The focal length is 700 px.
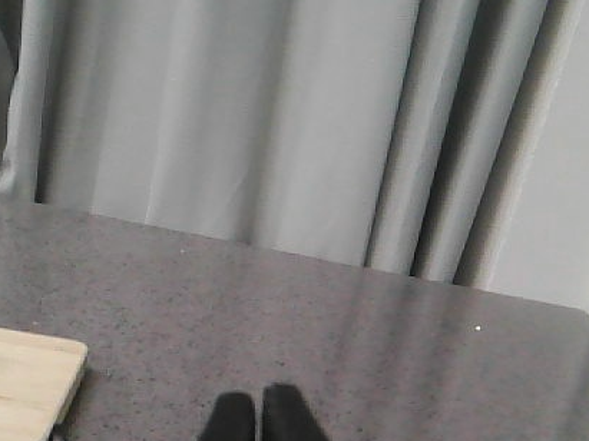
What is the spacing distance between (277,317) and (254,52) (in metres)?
0.277

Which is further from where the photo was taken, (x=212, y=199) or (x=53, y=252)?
(x=212, y=199)

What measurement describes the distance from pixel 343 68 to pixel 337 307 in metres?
0.239

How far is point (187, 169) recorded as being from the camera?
70.6cm

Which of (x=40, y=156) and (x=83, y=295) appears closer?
(x=83, y=295)

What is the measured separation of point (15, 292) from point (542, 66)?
53.0 centimetres

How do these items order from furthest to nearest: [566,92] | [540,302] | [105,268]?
[540,302] > [566,92] > [105,268]

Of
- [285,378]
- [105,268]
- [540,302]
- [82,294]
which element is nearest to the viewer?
[285,378]

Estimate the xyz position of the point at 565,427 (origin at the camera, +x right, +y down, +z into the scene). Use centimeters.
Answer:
(18.1, 13.9, 47.6)

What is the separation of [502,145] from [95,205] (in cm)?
42.8

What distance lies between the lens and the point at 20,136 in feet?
2.241

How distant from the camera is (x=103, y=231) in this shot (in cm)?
66.4

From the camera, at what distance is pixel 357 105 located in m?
0.695

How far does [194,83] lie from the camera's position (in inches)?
26.85

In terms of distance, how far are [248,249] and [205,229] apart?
5.4cm

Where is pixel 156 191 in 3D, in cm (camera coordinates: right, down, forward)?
(-14.0, -3.0, 71.2)

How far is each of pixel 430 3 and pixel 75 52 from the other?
0.348 meters

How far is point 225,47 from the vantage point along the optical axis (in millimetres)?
680

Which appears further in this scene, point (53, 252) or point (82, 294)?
point (53, 252)

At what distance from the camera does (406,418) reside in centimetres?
43.8

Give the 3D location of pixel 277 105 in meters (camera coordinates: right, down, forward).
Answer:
(-0.017, -0.115, 0.709)

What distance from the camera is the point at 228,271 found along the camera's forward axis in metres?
0.630

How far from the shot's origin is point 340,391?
0.452 metres
